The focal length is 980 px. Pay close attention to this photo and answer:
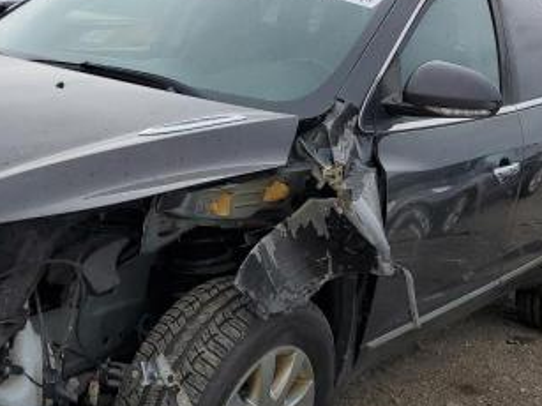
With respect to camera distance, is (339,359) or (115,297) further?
(339,359)

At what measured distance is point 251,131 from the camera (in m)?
2.78

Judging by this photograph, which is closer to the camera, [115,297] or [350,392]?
[115,297]

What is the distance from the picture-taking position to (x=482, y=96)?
125 inches

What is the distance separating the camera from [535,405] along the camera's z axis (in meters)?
4.50

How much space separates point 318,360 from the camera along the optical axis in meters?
2.96

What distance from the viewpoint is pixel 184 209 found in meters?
2.56

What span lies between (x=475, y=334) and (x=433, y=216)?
2086mm

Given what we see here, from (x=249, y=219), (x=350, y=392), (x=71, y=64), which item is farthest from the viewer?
(x=350, y=392)

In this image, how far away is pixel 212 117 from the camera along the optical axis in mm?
2793

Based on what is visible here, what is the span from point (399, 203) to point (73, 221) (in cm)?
123

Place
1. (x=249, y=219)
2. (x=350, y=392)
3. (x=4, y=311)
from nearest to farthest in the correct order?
(x=4, y=311)
(x=249, y=219)
(x=350, y=392)

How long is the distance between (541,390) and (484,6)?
5.97 feet

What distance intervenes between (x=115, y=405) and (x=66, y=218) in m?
0.50

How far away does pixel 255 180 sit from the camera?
109 inches

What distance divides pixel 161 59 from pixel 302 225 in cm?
95

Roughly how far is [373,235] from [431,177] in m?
0.60

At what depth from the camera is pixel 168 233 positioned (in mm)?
2591

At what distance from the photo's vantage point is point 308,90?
3.13 m

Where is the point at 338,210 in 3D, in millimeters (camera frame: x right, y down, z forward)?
(187, 23, 2800)

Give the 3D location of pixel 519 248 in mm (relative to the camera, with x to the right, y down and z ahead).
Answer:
(1058, 196, 4324)

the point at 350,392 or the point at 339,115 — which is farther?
the point at 350,392

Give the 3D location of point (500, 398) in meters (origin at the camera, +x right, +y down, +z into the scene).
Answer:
(1.03, 0.88, 4.52)
